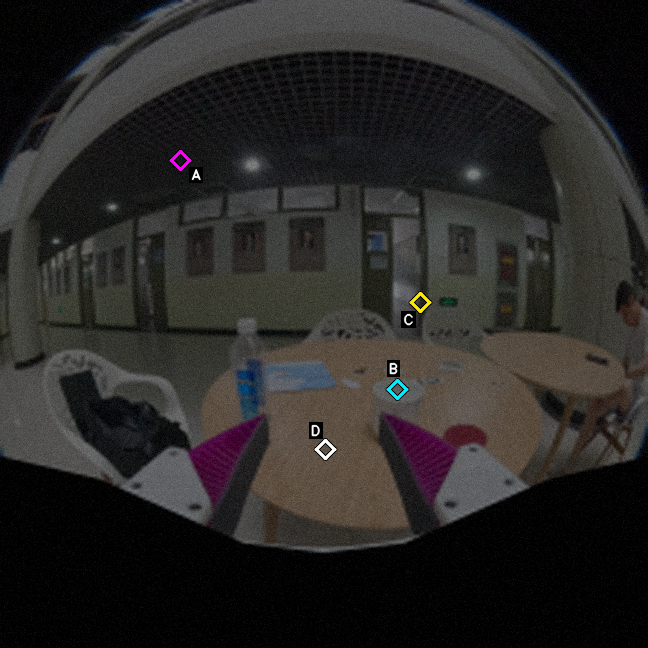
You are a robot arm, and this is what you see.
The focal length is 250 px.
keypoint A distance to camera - 7.0 feet.
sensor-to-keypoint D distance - 1.3 feet.
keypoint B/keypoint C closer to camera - Keypoint B.
